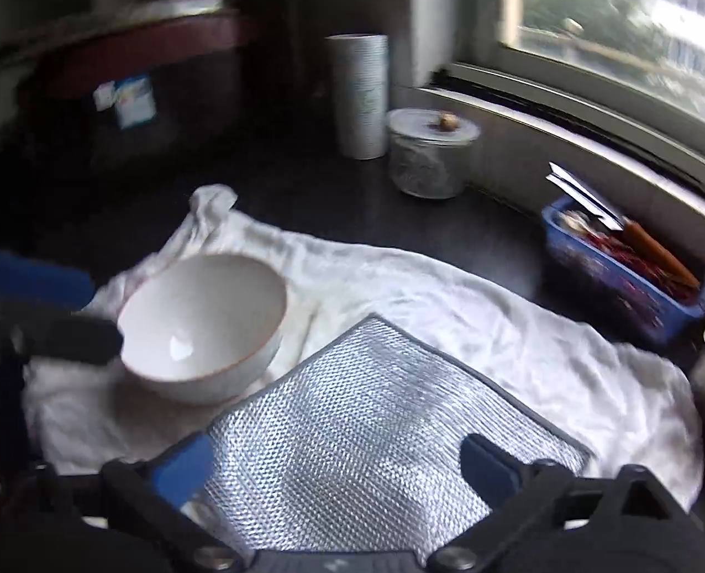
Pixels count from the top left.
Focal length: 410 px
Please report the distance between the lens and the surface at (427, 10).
45.0 centimeters
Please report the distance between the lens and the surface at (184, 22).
41.6 centimeters
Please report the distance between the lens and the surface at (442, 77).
51.5 centimeters
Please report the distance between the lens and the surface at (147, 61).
40.9 centimeters
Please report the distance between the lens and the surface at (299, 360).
28.3 centimeters
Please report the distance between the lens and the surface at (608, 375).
25.9 centimeters
